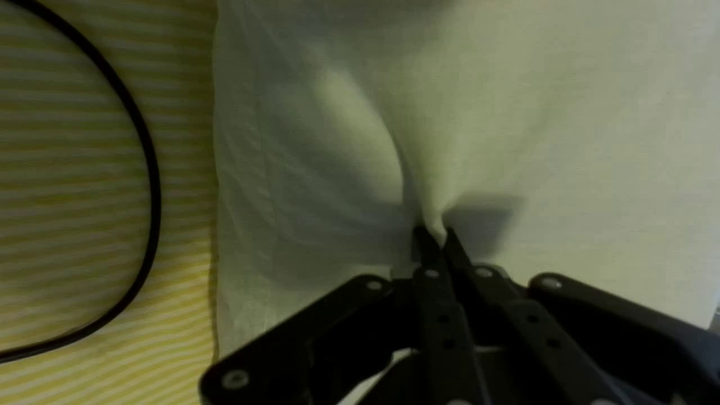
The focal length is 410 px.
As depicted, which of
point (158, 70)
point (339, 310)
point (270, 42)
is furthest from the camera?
point (158, 70)

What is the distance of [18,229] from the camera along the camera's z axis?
0.600ft

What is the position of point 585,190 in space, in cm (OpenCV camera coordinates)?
(10.4, -0.6, 19.4)

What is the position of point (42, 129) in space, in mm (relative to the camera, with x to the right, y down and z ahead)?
(-138, -32, 178)

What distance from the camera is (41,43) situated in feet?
0.556

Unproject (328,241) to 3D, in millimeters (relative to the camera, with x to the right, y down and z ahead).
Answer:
(-15, 17, 184)

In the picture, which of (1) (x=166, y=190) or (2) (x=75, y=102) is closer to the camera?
(2) (x=75, y=102)

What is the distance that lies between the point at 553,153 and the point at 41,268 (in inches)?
9.45

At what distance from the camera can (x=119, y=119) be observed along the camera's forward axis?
0.640 ft

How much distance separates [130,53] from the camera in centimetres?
19.0

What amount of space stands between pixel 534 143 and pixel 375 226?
78 millimetres

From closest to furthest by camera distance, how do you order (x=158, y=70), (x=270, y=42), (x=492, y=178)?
(x=270, y=42) < (x=492, y=178) < (x=158, y=70)

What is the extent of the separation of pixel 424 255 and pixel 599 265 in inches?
4.73

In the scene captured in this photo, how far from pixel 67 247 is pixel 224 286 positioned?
0.246 feet

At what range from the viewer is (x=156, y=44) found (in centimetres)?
19.6

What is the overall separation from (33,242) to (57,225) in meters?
0.011

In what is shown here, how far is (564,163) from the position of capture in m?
0.186

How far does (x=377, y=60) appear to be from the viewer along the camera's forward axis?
15.9cm

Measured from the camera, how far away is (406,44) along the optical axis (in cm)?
15.8

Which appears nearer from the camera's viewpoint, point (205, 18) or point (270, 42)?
point (270, 42)

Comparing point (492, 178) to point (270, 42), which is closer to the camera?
point (270, 42)

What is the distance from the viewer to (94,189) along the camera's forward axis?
7.74 inches

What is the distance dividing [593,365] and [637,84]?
15.1cm
